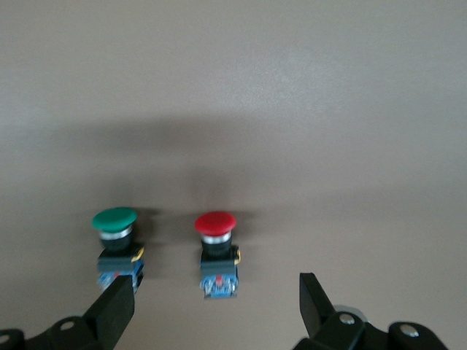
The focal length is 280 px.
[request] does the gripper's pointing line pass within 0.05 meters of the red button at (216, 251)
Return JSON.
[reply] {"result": true}
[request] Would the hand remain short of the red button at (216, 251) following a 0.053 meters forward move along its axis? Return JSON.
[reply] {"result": true}
